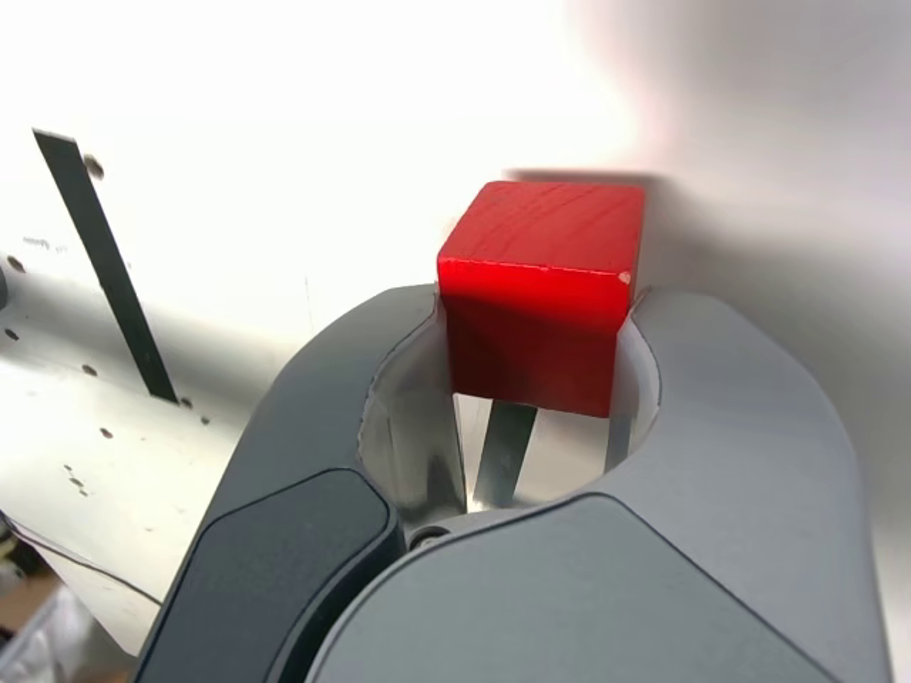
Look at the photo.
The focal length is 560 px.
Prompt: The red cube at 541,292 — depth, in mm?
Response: 105 mm

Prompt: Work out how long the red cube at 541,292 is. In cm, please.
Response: 5.2 cm

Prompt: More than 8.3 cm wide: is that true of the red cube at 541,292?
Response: No

